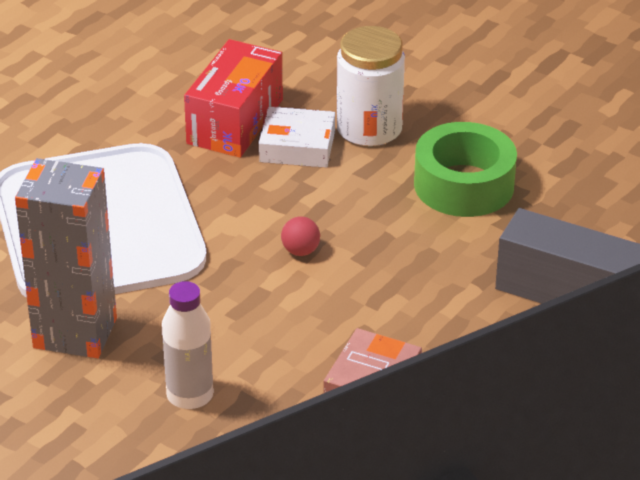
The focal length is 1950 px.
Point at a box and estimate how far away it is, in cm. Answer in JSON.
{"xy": [233, 97], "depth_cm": 223.8}
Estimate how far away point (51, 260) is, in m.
1.93
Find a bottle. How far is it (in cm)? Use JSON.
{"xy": [187, 348], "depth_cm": 190.0}
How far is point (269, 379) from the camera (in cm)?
198.6
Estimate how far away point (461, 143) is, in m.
2.24
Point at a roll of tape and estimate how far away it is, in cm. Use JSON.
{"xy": [461, 185], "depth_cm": 215.9}
